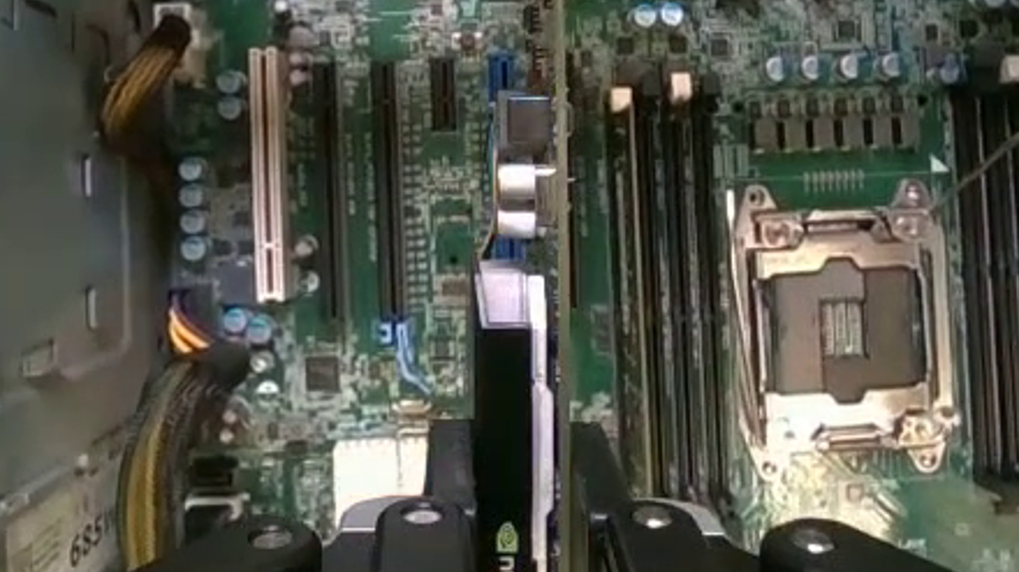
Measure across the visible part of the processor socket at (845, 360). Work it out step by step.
Physical size ≈ 8.1 cm
Edges: (837, 211), (851, 447)
Apparent size = √((851 - 837)² + (447 - 211)²) = 236 px
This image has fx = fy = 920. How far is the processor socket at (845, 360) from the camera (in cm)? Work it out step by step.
Distance = focal length × physical size / apparent size = 920 × 8.1 / 236 = 31.6 cm
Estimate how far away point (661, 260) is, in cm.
31.7
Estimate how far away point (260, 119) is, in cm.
30.7
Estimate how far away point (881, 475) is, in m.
0.315
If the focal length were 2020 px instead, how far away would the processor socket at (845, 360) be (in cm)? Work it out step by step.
Distance = focal length × physical size / apparent size = 2020 × 8.1 / 236 = 69.3 cm
